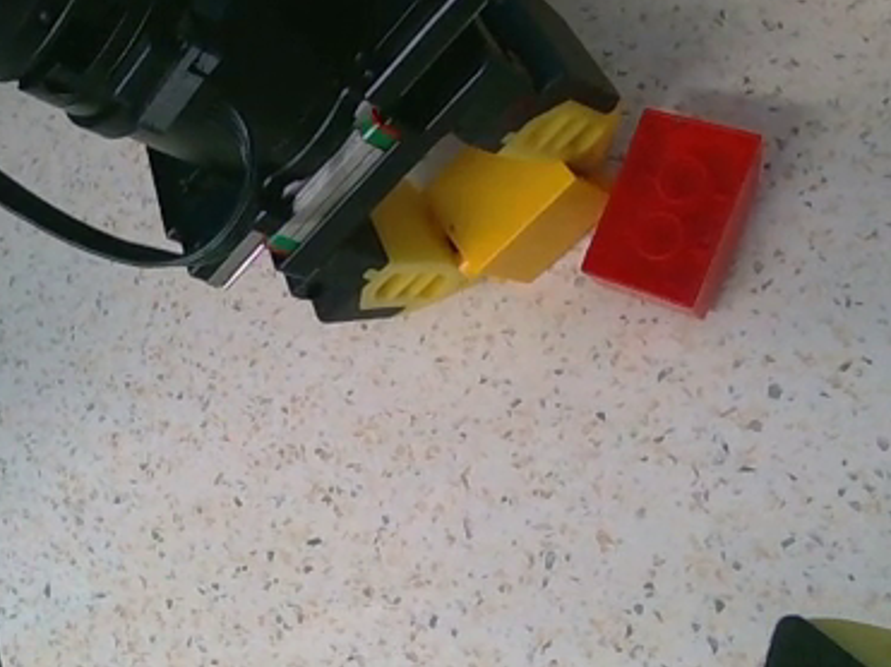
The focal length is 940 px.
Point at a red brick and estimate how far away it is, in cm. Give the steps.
Pixel: (673, 207)
Opposite edges: (644, 293), (713, 122)
Size in the image = √((713 - 644)² + (293 - 122)²) = 184 px
Physical size ≈ 4.8 cm
Depth = focal length · physical size / size in the image = 940 · 4.8 / 184 = 24.5 cm
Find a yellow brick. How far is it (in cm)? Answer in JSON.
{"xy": [517, 231], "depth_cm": 25.6}
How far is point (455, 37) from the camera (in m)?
0.186
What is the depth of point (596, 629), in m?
0.258
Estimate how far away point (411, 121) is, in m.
0.200
